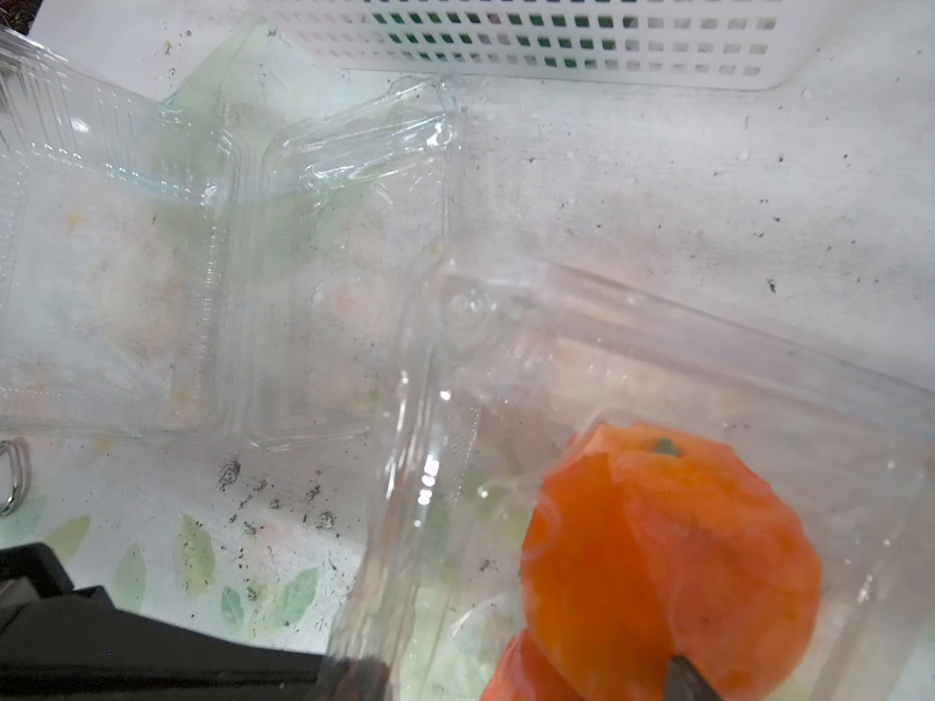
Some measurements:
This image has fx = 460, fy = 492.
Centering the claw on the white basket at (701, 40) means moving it 8.4 centimeters right and 13.7 centimeters up.
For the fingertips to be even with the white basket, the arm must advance 18.7 centimeters.
